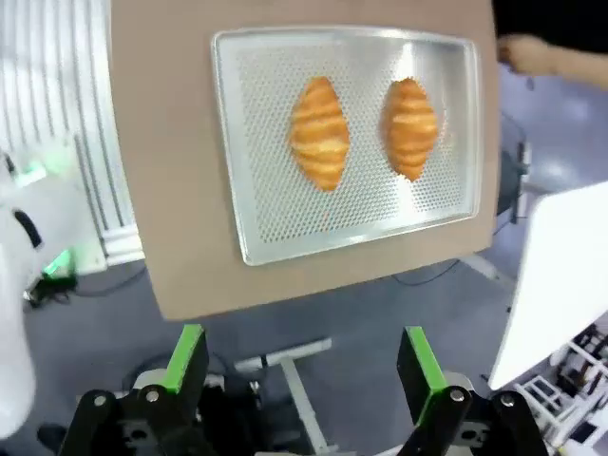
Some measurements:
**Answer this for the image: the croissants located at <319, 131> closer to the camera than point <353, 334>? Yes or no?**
yes

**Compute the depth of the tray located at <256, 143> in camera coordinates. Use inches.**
The tray located at <256, 143> sits about 16.5 in away.

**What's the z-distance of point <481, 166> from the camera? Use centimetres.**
Point <481, 166> sits about 54.0 cm away.

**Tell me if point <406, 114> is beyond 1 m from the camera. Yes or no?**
no

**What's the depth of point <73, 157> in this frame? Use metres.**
Its depth is about 0.453 m.

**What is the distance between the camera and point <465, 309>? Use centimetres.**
Looks like 201.1 cm.

